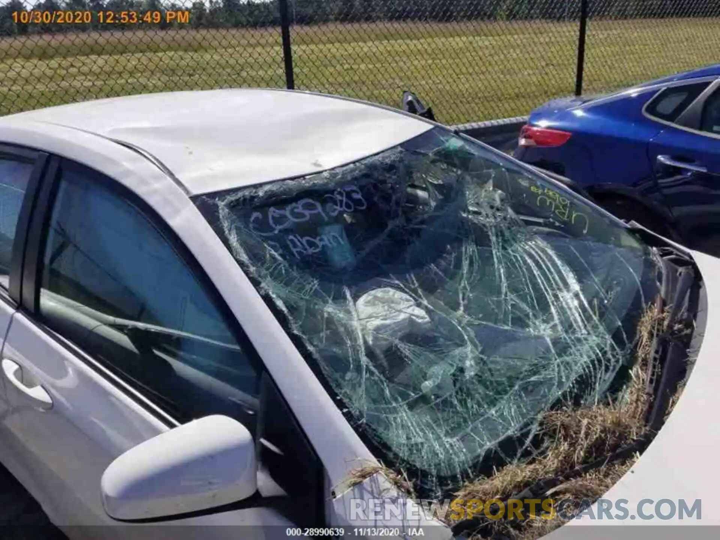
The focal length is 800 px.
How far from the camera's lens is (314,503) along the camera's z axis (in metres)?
1.65

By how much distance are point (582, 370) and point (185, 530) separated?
1.04 m

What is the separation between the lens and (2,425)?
7.95 feet

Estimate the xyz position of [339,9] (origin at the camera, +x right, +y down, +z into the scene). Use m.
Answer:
(-0.23, -2.97, 9.16)

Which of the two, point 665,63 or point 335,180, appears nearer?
point 335,180

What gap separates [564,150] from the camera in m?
4.96

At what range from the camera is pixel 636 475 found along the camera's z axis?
171cm

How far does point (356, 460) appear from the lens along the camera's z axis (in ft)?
5.39

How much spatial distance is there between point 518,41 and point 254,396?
12.0 m

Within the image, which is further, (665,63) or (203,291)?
(665,63)

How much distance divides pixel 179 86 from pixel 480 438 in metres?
9.82

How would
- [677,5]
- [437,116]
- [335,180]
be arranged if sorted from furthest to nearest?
[677,5]
[437,116]
[335,180]

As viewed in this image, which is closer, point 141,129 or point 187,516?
point 187,516

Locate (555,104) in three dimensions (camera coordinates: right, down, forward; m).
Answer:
(1.34, -1.14, 5.50)

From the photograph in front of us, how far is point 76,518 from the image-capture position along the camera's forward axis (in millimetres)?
2154

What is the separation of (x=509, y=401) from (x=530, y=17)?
1124 cm

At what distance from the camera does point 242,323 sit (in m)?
1.80

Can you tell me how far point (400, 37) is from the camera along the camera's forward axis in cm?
1071

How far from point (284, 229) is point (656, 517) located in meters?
1.10

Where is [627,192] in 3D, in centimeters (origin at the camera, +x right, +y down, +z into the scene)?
(155, -45, 463)

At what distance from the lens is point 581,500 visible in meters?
1.67

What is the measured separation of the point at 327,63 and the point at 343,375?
359 inches

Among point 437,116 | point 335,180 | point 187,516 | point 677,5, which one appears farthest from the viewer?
point 677,5
